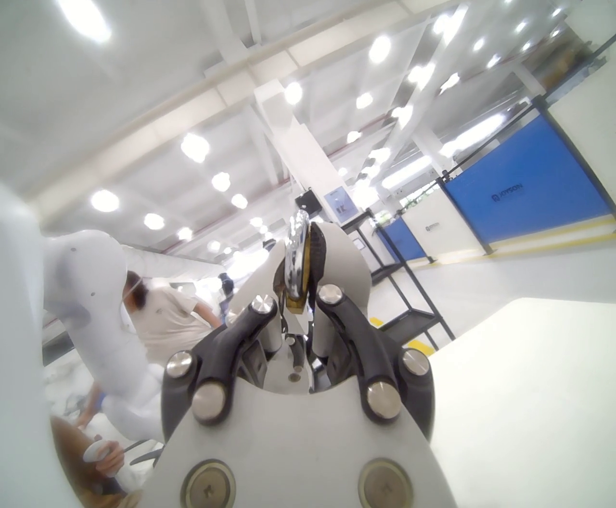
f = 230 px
### please estimate depth for the point at (115, 150)
305 cm.

### Would you say the point at (143, 194) or the point at (55, 206) is farther from the camera?
The point at (143, 194).

### Say the depth of the point at (451, 191).
302 cm.

### Is the point at (225, 248) nearer to the point the photo was taken from than the point at (300, 56)? (yes/no)
No.

### How far away from the viewer does the point at (387, 24) sit?
312 cm.

